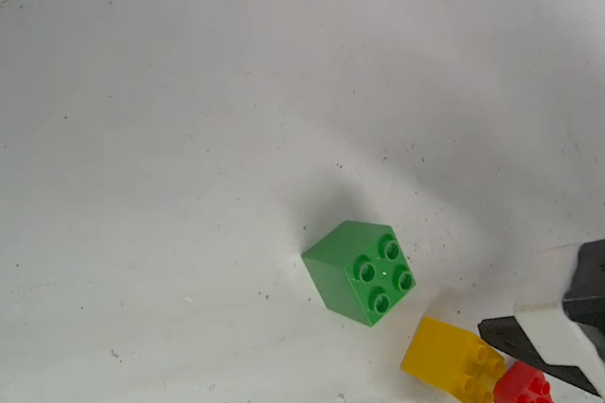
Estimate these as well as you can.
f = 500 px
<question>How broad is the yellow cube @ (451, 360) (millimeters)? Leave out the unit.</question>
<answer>31</answer>
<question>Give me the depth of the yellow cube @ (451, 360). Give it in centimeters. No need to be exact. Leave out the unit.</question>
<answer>26</answer>
